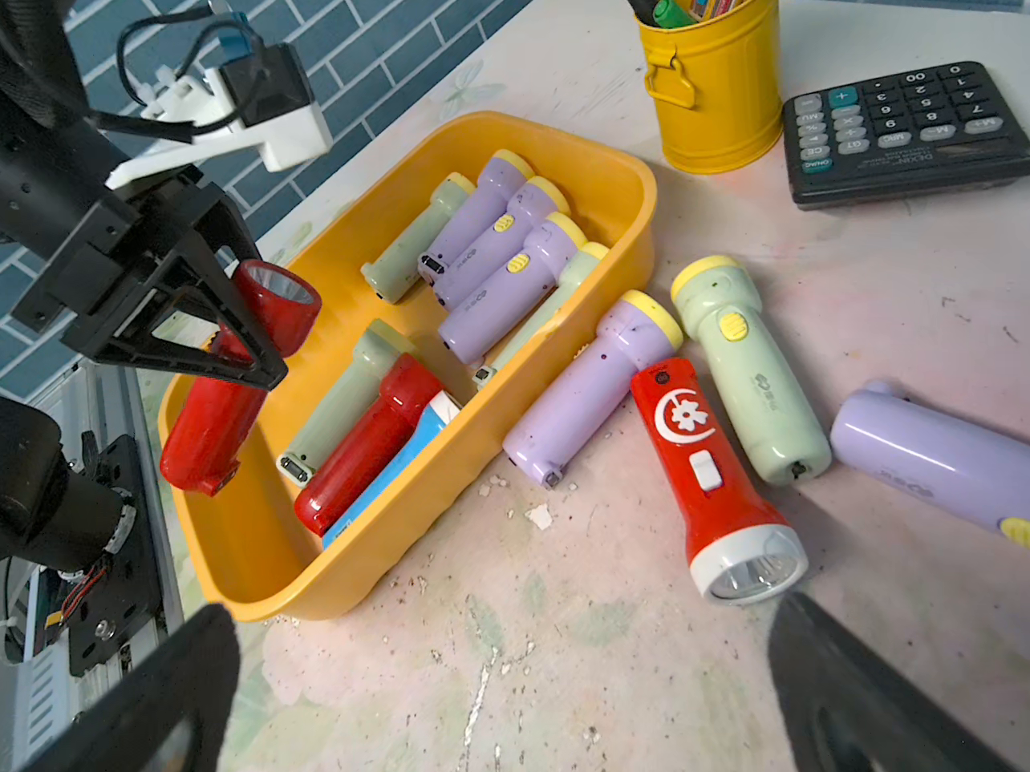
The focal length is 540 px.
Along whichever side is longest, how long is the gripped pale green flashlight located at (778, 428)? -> 5 inches
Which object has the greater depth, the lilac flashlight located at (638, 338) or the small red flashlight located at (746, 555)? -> the lilac flashlight
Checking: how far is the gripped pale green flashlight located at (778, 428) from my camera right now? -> 10 inches
